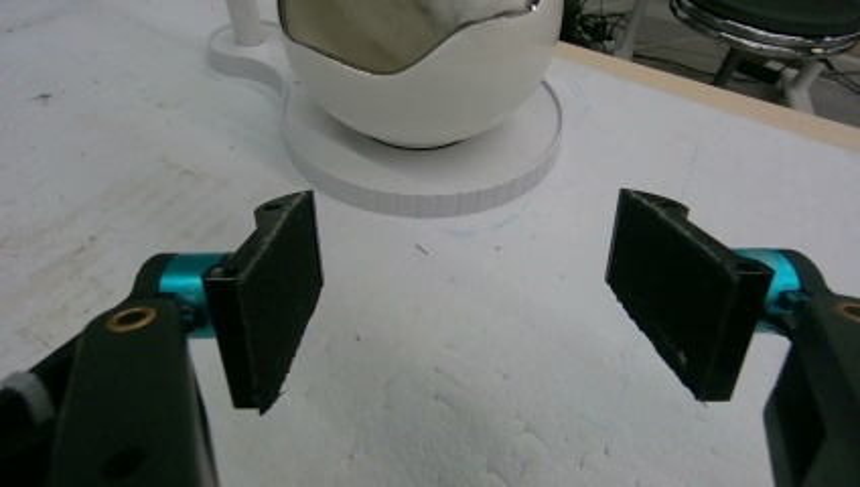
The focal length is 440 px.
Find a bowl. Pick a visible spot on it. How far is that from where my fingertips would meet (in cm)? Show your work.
Where the fingertips would meet: pixel (464, 268), depth ~ 11.2 cm
Bowl: pixel (422, 82), depth ~ 17.5 cm
Ahead = object depth - fingertip depth = 17.5 - 11.2 = 6.3 cm
Right of the fingertips ~ -1.1 cm
Down from the fingertips ~ -7.0 cm
Straight-line distance = sqrt(ahead**2 + right**2 + down**2) = sqrt(6.3**2 + (-1.1)**2 + (-7.0)**2) = 9.5 cm
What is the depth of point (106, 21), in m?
0.35
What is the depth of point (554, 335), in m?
0.18
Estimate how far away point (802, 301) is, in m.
0.08
